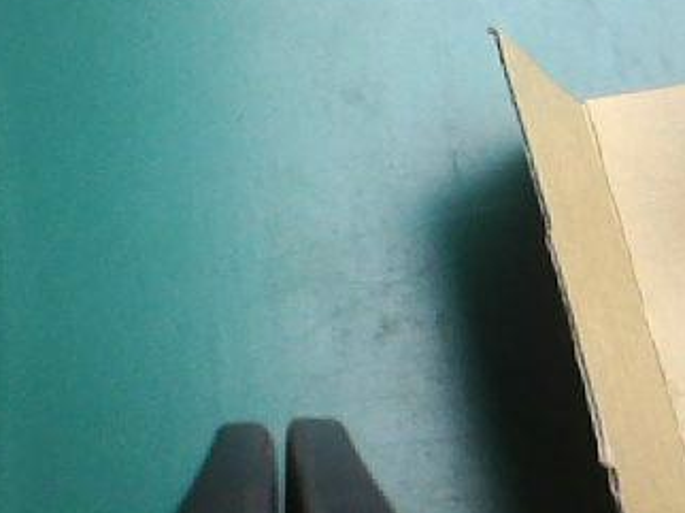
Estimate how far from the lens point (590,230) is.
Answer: 310mm.
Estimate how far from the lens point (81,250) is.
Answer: 346mm.
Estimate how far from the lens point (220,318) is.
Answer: 345mm.
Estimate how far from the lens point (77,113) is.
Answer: 356mm.
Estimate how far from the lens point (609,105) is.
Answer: 365mm.
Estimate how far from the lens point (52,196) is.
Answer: 349mm.
